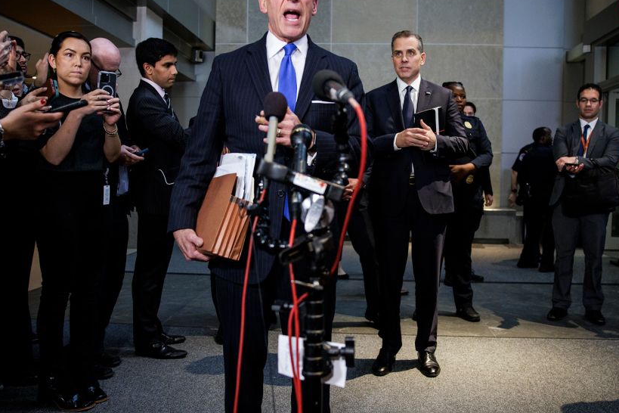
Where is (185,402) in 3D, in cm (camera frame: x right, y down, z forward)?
(-58, 91, 267)

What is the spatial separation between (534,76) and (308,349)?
9.01 metres

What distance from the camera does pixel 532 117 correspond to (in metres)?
9.17

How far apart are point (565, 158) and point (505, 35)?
577 cm

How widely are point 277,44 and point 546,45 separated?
8642mm

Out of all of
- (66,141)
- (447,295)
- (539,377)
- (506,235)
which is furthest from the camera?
(506,235)

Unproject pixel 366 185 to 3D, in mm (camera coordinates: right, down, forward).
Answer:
(362, -132, 3599)

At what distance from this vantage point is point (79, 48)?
2519mm

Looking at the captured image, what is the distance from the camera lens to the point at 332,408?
2.61m

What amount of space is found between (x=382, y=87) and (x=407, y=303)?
2197 millimetres

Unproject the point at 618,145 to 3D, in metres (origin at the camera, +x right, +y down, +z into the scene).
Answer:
(2.31, -0.45, 4.25)

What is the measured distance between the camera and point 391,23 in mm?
9070

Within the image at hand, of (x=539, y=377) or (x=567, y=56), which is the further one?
(x=567, y=56)

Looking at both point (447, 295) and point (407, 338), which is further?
point (447, 295)

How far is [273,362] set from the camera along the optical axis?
3.26m

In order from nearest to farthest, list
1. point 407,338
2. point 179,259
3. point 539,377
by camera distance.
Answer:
1. point 539,377
2. point 407,338
3. point 179,259

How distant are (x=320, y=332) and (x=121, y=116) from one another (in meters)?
2.05

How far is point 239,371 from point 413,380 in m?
1.63

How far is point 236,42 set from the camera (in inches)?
363

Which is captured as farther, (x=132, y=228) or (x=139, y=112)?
(x=132, y=228)

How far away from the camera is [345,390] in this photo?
282 cm

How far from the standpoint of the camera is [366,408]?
2.61 meters

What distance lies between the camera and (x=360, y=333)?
12.7 feet
